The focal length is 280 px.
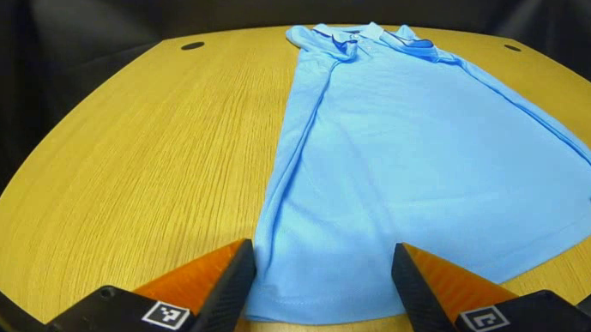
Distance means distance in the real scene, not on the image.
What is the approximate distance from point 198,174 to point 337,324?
164 mm

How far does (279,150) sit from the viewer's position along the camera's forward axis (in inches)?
9.21

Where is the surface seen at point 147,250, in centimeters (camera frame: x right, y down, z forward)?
(-10.3, 6.8, 16.3)

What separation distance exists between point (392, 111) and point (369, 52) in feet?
0.770

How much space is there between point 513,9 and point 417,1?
0.387m

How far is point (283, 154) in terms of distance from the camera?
229 mm

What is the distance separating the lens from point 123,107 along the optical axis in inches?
12.97

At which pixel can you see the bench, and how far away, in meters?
(138, 172), 0.225 meters

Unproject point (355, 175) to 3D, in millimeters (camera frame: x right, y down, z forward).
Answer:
(46, 9, 206)

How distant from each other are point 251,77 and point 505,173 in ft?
1.123

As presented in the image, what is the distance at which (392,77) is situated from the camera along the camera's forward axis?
347 millimetres

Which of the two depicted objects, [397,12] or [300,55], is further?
[397,12]

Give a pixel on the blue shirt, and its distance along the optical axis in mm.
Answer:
[413, 172], 202 mm

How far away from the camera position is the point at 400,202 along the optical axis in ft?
0.597

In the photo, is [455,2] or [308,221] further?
[455,2]

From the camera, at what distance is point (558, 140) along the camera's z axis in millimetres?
207

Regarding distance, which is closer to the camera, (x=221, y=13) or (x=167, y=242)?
(x=167, y=242)

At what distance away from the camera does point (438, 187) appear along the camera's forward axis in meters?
0.187

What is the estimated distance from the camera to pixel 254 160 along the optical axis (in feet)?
0.755
